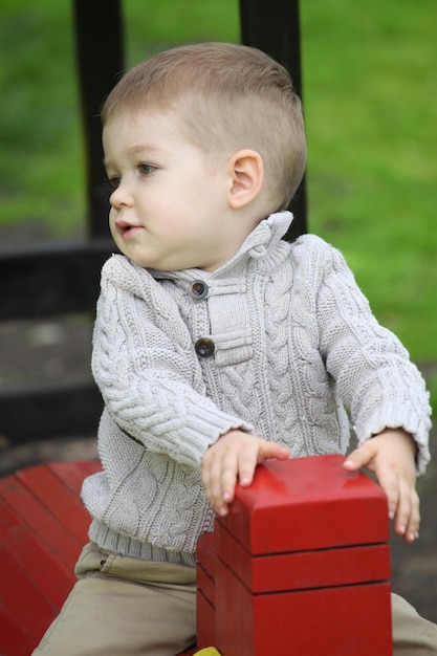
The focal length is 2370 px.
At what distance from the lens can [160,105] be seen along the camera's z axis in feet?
12.8

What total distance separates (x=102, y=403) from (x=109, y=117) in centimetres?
518

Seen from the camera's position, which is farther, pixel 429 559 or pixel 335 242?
pixel 335 242

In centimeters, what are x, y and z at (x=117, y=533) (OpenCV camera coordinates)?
(-18, 37, 425)

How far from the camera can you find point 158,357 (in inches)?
151

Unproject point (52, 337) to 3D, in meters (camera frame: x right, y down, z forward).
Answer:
(-0.82, 0.05, 11.73)

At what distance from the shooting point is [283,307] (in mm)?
4070

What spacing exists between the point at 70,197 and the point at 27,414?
20.3 feet

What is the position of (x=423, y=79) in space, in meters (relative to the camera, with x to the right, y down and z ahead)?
(1.48, -1.80, 17.16)

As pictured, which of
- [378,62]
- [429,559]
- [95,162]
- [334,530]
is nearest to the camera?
[334,530]

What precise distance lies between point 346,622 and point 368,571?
8 cm

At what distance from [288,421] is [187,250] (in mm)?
338

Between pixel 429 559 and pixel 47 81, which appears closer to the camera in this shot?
pixel 429 559

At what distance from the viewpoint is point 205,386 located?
156 inches

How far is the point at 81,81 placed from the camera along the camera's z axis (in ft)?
28.6

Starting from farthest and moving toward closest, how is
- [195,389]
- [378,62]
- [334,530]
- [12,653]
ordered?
1. [378,62]
2. [12,653]
3. [195,389]
4. [334,530]

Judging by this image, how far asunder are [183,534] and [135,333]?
383 mm

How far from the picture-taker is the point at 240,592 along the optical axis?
3064mm

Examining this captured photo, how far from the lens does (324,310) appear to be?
161 inches

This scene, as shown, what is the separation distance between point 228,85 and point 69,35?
49.0 feet

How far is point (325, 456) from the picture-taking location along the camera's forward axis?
3.23 meters

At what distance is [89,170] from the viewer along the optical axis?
8875 mm

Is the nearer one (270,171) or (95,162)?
(270,171)
